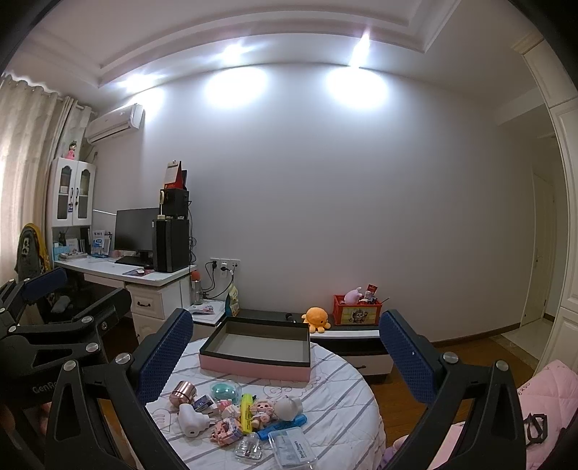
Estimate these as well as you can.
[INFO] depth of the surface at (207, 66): 58.3 in
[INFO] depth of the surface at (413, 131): 58.6 in
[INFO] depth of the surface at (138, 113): 61.6 in
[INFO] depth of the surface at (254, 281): 65.9 in
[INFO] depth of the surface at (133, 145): 65.4 in
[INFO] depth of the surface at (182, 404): 11.8 in
